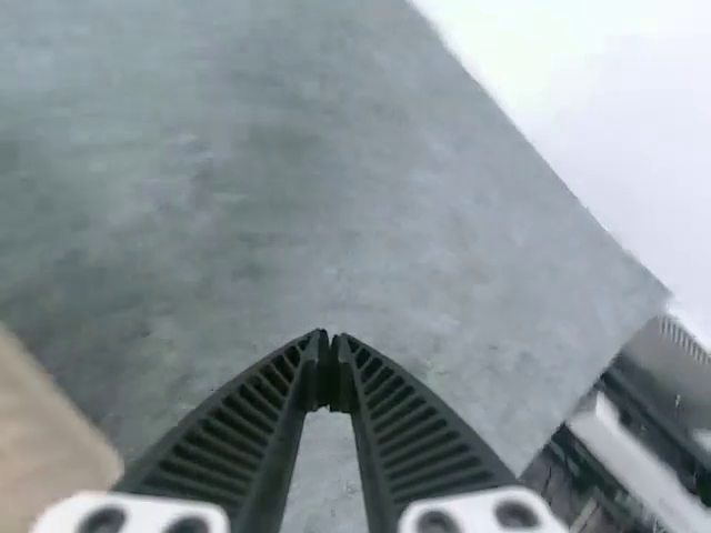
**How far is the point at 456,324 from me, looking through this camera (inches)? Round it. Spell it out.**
Fourteen inches.

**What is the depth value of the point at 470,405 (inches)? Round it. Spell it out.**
Thirteen inches.

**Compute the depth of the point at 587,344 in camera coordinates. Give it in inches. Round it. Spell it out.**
Fourteen inches.

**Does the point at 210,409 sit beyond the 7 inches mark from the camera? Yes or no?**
No.

